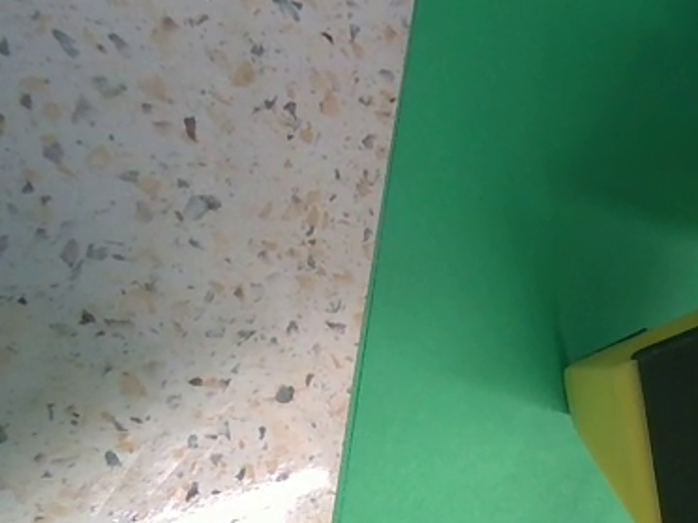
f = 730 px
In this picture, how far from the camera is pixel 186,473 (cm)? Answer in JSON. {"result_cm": 12.4}
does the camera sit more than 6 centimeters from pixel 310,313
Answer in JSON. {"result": true}
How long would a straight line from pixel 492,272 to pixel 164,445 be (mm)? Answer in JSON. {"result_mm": 75}
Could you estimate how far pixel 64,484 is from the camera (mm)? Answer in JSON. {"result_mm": 113}
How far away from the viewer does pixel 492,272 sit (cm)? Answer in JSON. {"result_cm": 15.5}
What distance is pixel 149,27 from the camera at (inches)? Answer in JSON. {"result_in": 4.4}
